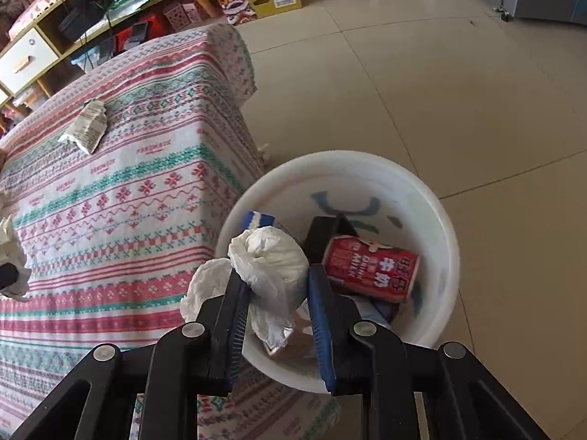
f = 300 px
the red can at (372, 268) aperture needed = 1.9 inches
lens-to-red can at (372, 268) distance = 9.7 inches
the white bucket at (391, 207) to the red can at (372, 268) straight line = 2.5 inches
